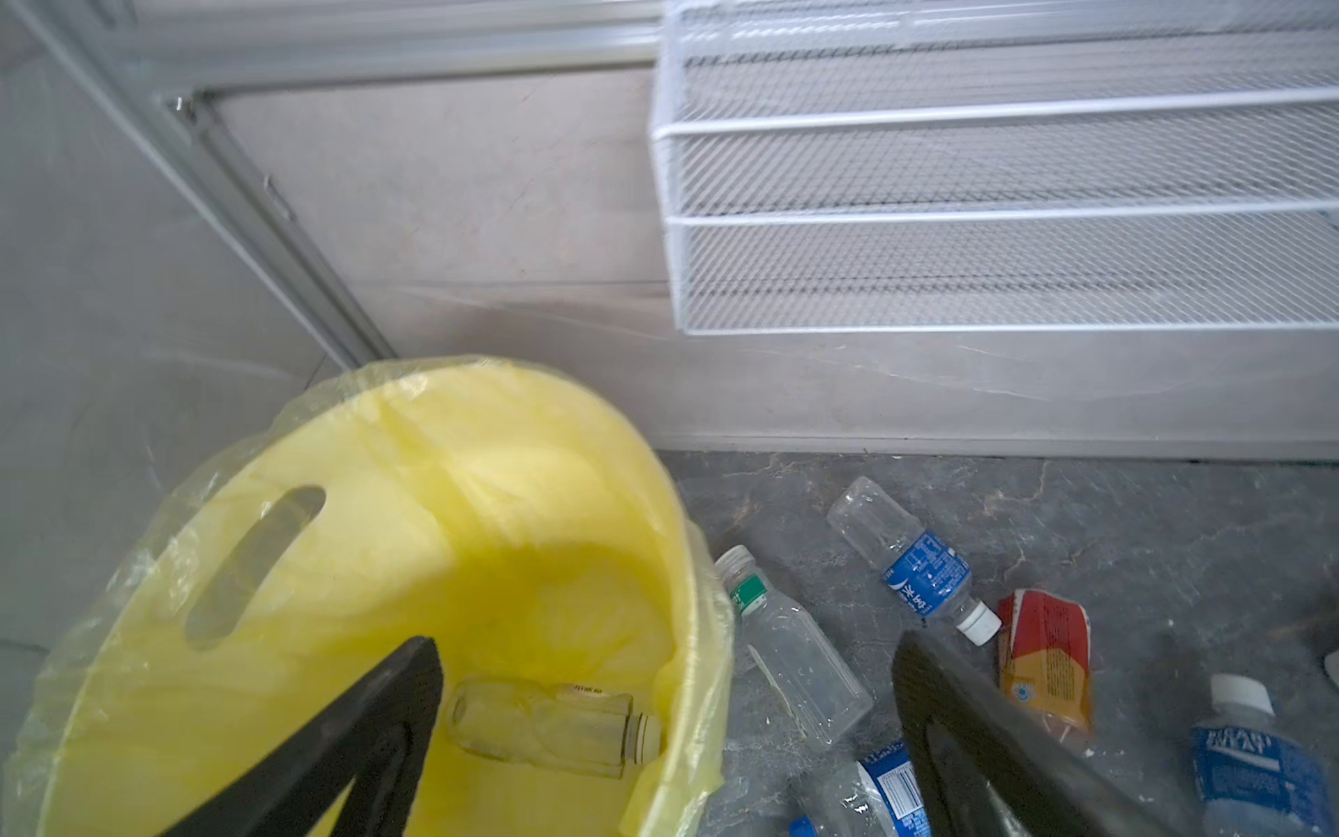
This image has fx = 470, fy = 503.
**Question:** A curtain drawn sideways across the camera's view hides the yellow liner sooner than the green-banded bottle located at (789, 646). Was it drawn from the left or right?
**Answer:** left

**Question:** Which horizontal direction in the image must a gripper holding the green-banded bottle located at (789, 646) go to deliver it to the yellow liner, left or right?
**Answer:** left

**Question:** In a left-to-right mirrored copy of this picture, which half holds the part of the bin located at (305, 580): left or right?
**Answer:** right

